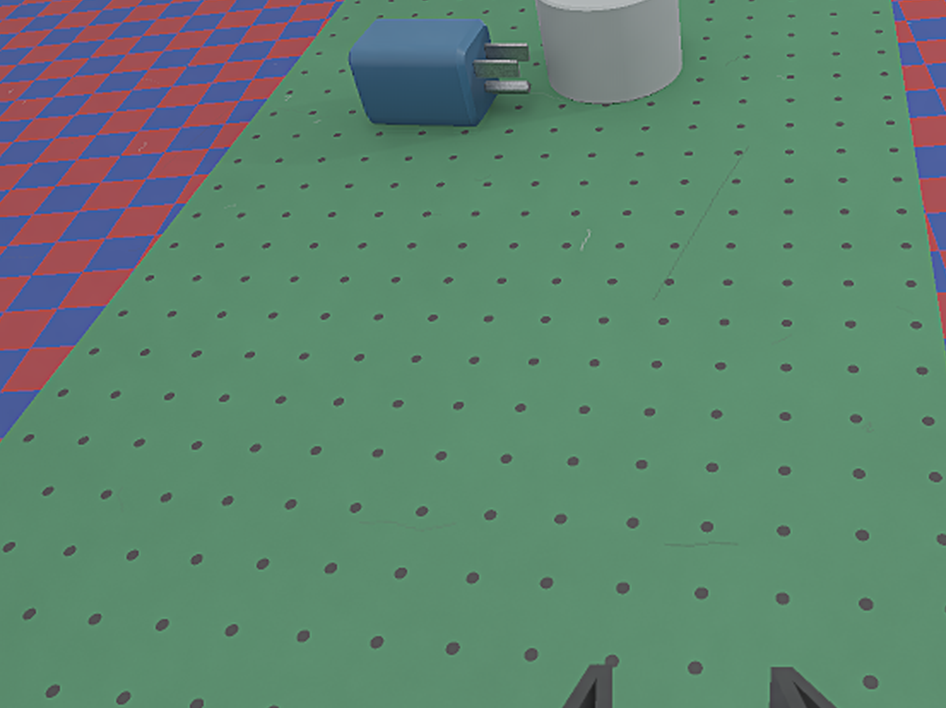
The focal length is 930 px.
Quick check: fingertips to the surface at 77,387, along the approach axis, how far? About 6.6 in.
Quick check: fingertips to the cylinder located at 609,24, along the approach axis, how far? About 9.8 in.
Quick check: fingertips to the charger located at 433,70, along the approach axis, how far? About 9.8 in.
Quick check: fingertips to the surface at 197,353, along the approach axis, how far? About 6.9 in.
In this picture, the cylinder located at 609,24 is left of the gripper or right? I'd say left.
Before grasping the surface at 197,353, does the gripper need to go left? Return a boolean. True
